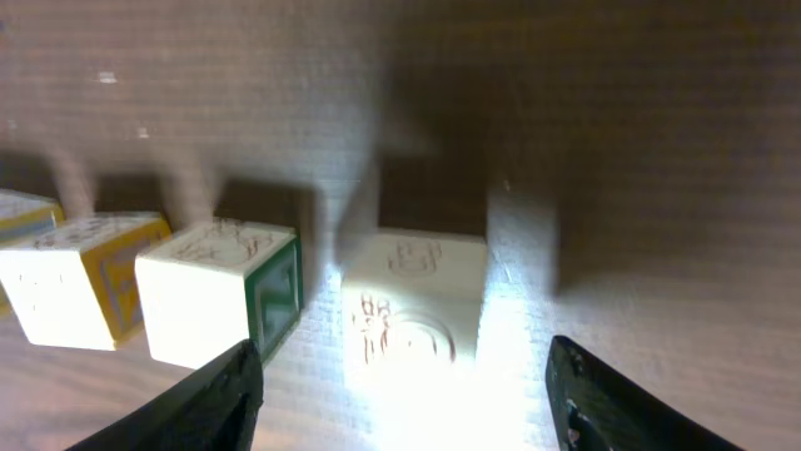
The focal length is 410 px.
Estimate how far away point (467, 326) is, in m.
0.08
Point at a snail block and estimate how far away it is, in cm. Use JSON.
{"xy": [220, 277], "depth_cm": 9.1}
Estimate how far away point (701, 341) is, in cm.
10.3
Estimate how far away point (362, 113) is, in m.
0.10
